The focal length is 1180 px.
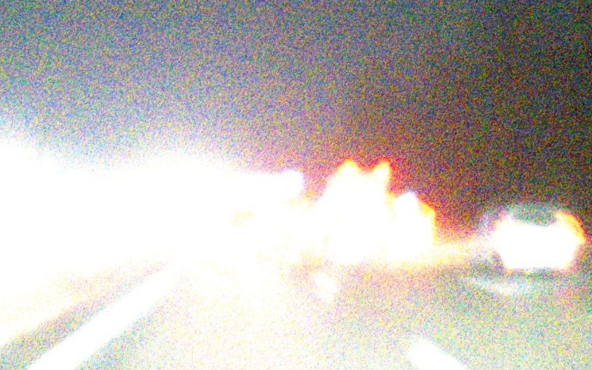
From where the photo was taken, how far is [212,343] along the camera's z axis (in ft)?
46.5

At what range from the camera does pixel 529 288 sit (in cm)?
2997

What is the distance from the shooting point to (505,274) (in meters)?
29.8

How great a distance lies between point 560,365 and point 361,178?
60.8 metres

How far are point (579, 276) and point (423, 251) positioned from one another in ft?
74.7

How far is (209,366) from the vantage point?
40.1ft

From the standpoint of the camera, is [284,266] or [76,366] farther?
[284,266]

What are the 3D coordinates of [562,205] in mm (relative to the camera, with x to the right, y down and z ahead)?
(6806, 505, 30199)

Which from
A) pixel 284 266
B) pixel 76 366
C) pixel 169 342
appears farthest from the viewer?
pixel 284 266

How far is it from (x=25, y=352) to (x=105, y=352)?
0.90 m

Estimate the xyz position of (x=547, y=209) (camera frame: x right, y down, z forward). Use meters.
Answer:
(6.40, 0.60, 30.14)

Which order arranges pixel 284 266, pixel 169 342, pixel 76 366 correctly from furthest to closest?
pixel 284 266 > pixel 169 342 > pixel 76 366

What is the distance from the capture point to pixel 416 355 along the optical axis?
1357 centimetres

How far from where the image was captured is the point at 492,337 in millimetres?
15623

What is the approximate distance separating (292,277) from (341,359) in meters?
15.9

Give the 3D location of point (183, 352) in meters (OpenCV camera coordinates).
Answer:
(-1.29, 1.82, 13.39)

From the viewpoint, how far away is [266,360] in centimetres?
1279

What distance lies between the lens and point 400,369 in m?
12.0

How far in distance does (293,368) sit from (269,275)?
55.3 feet

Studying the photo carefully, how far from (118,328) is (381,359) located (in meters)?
4.79

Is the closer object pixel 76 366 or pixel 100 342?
pixel 76 366

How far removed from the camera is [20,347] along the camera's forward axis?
44.4 feet
